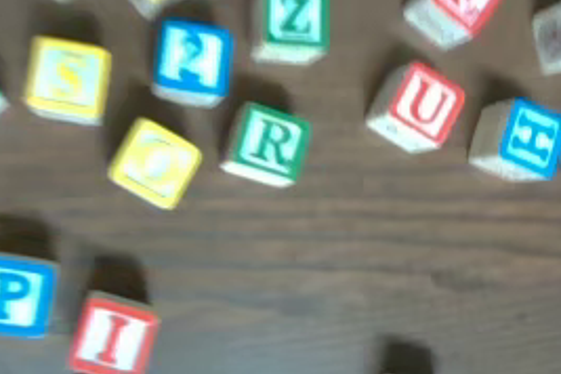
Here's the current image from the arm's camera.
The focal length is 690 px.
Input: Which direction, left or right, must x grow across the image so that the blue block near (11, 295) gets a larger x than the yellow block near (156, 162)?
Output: Left.
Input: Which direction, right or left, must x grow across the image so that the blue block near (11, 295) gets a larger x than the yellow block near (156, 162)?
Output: Left.
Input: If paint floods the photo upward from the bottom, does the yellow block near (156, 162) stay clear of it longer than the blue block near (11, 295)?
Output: Yes.
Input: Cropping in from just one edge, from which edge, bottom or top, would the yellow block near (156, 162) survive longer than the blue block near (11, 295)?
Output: Bottom.
